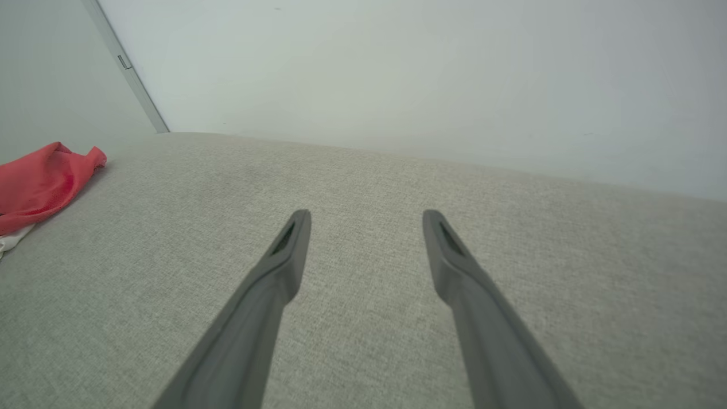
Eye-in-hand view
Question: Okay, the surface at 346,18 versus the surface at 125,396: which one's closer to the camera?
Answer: The surface at 125,396.

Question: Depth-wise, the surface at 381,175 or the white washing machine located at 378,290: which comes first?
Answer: The camera can't see the white washing machine from here.

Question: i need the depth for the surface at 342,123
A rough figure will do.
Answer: 538 mm.

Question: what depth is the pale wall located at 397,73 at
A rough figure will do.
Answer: 435 mm.

